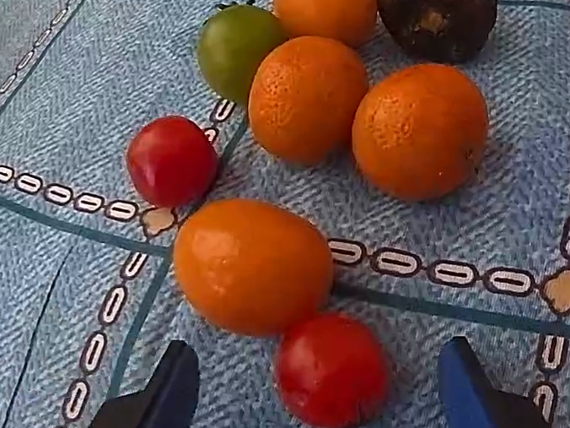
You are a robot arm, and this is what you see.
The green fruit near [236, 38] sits 16.2 centimetres from the camera.
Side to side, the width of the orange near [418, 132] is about 3.5 centimetres.
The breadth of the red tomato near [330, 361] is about 2.5 centimetres.
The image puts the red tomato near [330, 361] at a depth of 11.2 centimetres.
